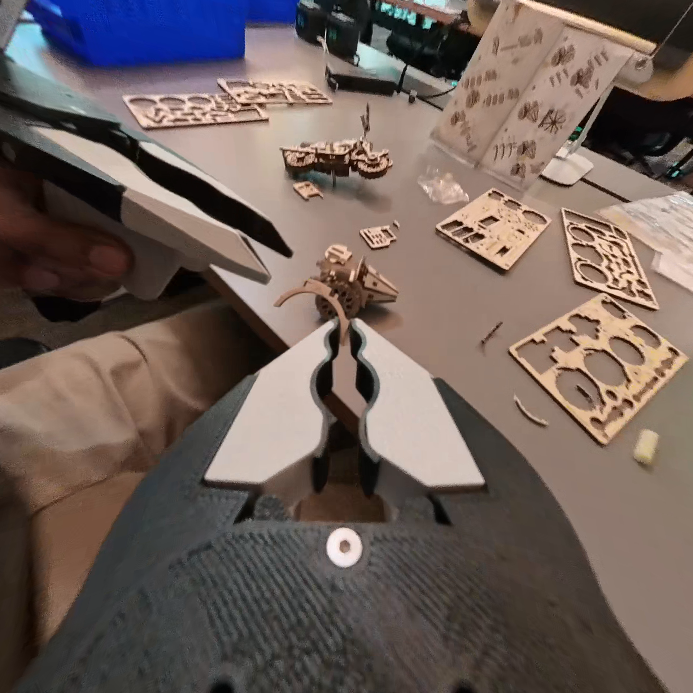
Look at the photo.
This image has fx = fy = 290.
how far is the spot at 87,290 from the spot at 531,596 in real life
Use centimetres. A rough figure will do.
23 centimetres
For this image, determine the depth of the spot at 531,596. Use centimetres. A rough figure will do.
4 centimetres
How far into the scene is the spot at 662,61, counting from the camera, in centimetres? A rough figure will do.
33 centimetres
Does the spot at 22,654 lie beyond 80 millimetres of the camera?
yes
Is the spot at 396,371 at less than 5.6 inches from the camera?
yes
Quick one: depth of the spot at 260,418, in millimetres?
79 millimetres
